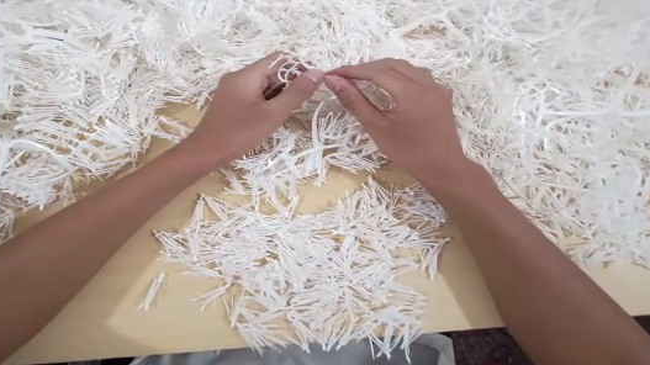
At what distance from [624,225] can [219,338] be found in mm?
356

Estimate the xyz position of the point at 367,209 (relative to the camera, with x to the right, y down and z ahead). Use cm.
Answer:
(3.3, 2.6, 34.6)

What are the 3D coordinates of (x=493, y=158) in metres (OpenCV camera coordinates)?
(0.148, -0.032, 0.378)

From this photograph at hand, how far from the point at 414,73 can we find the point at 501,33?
147 mm

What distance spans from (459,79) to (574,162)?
0.448ft

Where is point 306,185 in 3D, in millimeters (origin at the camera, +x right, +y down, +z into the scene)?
(-18, 2, 344)

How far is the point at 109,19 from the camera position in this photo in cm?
25.4

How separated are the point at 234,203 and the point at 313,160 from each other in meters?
0.081

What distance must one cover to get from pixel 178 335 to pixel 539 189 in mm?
336

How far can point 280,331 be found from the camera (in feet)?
1.072

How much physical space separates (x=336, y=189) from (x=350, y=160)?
36mm

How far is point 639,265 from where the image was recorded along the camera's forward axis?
39.4cm

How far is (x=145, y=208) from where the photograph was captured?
0.933 feet

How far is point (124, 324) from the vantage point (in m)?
0.303

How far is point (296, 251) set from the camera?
32.8 cm

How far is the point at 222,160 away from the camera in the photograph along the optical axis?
11.24 inches

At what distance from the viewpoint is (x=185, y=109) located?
13.03 inches

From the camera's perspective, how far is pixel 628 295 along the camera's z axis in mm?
391
